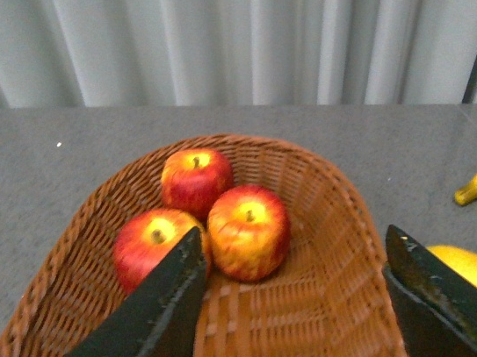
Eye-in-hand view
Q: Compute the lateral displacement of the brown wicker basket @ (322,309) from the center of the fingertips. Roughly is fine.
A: The side offset from the fingertips to the brown wicker basket @ (322,309) works out to 0.04 m right.
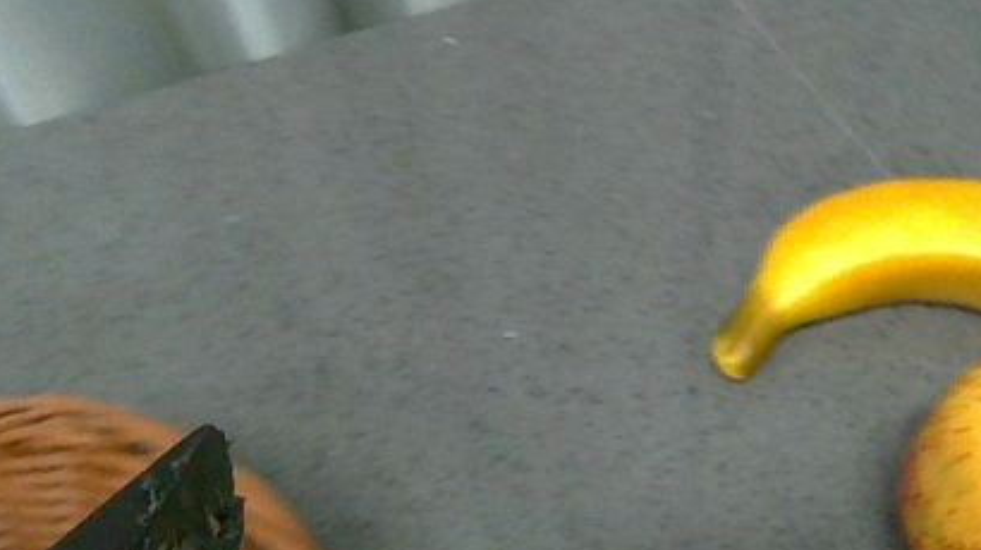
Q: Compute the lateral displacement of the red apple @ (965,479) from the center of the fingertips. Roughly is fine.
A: The side offset from the fingertips to the red apple @ (965,479) works out to 0.09 m right.
